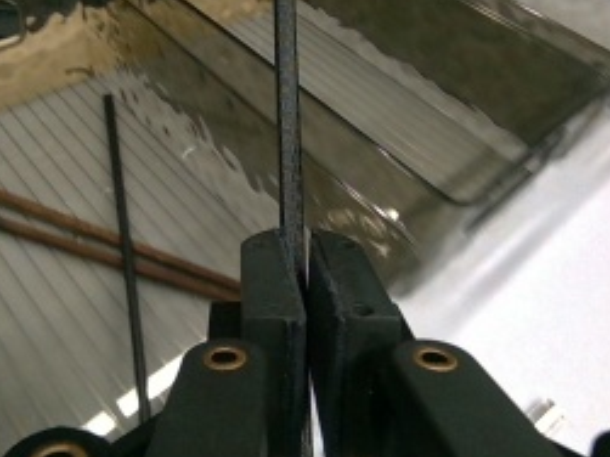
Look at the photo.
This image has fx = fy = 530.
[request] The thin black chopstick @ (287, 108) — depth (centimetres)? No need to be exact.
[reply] Approximately 11 centimetres.
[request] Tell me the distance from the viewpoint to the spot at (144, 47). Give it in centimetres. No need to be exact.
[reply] That's 27 centimetres.
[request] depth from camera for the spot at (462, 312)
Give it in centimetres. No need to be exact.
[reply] The depth is 28 centimetres.
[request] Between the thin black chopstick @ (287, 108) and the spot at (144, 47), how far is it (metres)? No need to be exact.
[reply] ~0.19 metres
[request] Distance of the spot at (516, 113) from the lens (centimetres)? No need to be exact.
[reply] The depth is 36 centimetres.
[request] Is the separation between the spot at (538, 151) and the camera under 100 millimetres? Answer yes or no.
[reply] no
